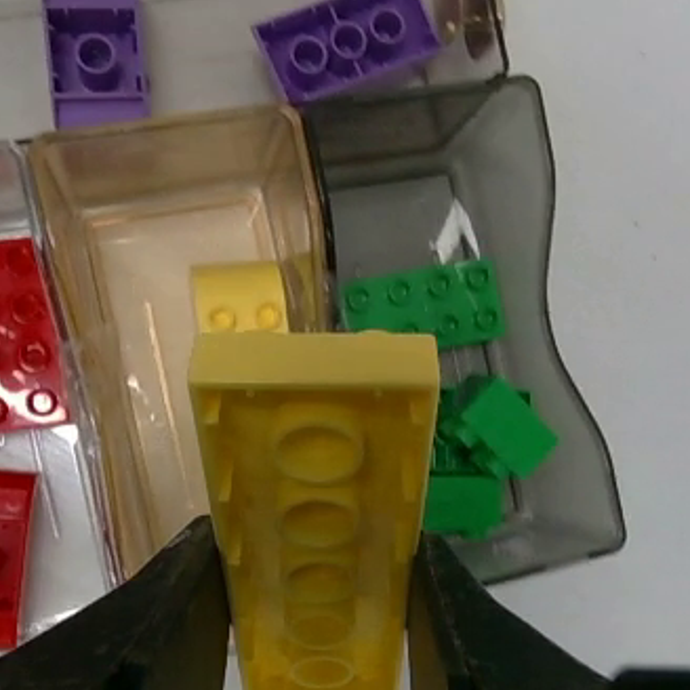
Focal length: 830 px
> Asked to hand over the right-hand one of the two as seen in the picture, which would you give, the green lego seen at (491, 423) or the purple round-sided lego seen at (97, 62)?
the green lego
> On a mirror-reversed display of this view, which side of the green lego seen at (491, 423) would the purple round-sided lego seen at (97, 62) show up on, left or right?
right
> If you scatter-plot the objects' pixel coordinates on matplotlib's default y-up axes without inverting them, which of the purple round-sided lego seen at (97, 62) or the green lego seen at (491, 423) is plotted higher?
the green lego
